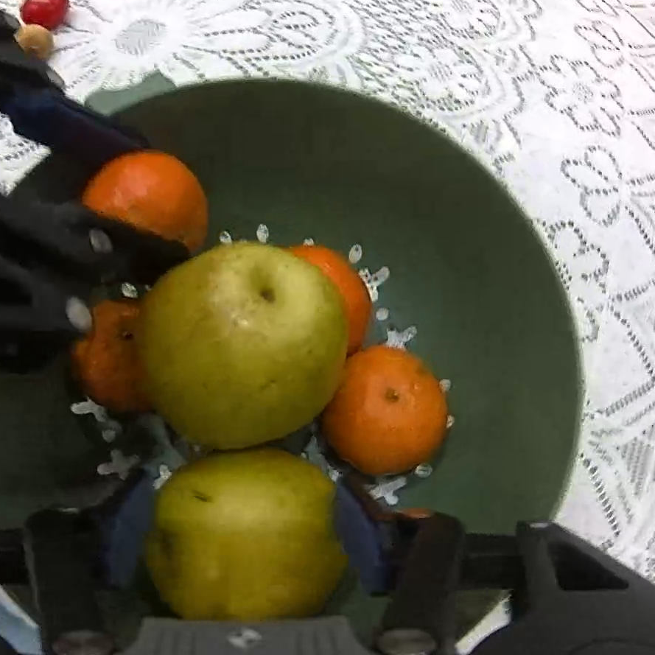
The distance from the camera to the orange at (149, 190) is 16.8 centimetres.
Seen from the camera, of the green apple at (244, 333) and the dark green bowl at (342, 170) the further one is the dark green bowl.
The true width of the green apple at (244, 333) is 6.2 centimetres.
